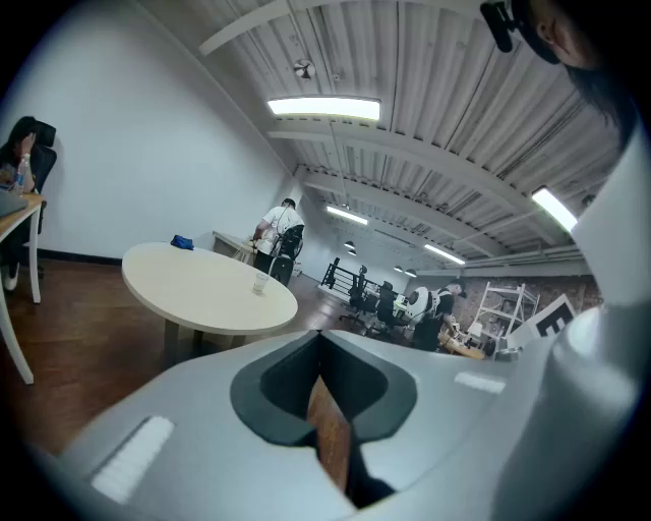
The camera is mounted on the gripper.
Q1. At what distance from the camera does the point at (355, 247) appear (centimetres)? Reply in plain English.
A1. The range from the camera to the point at (355, 247) is 419.4 cm.

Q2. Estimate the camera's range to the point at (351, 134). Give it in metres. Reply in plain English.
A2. The point at (351, 134) sits 1.621 m from the camera.

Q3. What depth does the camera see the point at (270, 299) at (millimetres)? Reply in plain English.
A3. The point at (270, 299) is at a depth of 744 mm.

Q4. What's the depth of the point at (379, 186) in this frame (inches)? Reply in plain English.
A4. The camera sees the point at (379, 186) at a depth of 110.7 in.

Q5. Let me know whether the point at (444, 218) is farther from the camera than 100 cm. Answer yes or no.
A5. yes

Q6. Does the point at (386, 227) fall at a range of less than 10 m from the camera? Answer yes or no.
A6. yes

